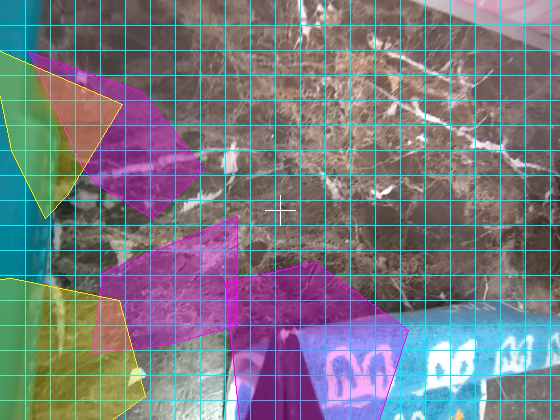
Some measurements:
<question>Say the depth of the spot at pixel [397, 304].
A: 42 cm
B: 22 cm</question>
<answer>B</answer>
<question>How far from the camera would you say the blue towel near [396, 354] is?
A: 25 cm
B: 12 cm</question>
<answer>B</answer>
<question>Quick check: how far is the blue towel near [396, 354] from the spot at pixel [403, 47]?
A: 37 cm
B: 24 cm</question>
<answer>B</answer>
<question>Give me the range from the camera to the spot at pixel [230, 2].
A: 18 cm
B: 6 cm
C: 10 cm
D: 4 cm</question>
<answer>A</answer>
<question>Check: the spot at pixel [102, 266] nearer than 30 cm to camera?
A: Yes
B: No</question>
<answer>A</answer>
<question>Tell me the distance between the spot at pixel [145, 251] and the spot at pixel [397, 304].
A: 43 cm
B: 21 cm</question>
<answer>B</answer>
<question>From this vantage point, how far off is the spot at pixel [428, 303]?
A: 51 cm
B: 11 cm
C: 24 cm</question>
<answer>C</answer>
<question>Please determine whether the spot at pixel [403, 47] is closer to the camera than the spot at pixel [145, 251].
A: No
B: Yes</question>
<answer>A</answer>
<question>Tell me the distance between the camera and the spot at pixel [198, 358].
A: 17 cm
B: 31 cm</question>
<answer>A</answer>
